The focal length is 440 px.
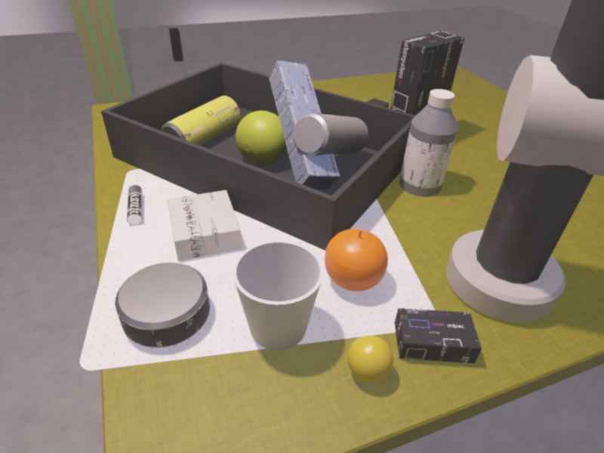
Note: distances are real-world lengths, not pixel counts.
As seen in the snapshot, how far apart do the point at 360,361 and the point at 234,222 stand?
0.223m

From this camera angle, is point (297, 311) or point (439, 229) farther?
point (439, 229)

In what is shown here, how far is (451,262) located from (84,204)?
200.4cm

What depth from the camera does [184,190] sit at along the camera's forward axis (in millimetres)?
607

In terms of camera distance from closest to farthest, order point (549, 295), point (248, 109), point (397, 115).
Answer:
point (549, 295), point (397, 115), point (248, 109)

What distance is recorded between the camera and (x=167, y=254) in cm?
50.5

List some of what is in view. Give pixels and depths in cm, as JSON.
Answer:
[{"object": "can", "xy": [329, 134], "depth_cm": 54.7}, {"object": "bottle", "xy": [429, 146], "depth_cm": 56.7}, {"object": "box", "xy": [436, 335], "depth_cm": 39.9}]

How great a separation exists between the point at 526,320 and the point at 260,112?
0.425 m

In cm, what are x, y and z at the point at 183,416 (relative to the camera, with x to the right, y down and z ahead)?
(-9.7, 15.5, 35.7)

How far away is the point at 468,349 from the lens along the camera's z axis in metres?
0.392

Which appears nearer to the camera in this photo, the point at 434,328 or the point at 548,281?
the point at 434,328

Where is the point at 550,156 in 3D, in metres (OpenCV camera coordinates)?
(0.197, -0.055, 0.347)

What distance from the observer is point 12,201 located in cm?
207.7

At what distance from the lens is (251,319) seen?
38.4cm

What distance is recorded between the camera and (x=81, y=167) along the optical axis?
2325mm

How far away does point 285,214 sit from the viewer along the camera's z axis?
525 mm

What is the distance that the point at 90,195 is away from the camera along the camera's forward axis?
7.010ft

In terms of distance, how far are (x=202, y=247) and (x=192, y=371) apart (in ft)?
0.493
